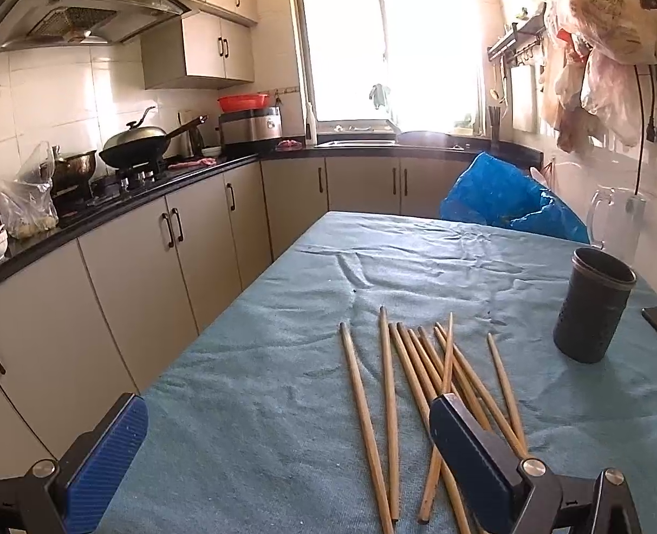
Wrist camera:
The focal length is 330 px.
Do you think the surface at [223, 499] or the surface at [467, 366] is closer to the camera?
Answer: The surface at [223, 499]
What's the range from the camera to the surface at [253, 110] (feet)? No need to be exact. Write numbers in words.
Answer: Five feet
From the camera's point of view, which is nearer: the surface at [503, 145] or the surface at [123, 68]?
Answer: The surface at [123, 68]
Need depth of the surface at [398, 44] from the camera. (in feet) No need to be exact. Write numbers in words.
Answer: Six feet
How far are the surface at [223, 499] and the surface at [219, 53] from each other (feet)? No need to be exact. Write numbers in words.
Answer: Seven feet
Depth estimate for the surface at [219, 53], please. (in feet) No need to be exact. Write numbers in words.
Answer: Five feet
